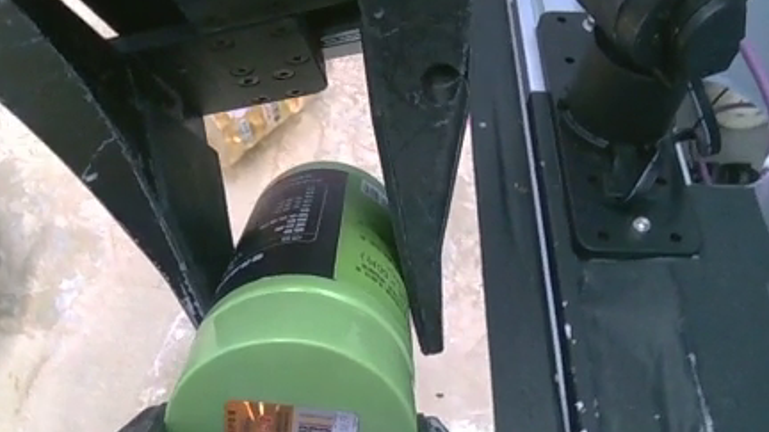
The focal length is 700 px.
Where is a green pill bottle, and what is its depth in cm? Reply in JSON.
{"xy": [291, 413], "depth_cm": 12.9}
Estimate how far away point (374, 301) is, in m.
0.142
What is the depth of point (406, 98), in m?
0.139
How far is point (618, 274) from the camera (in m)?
0.379
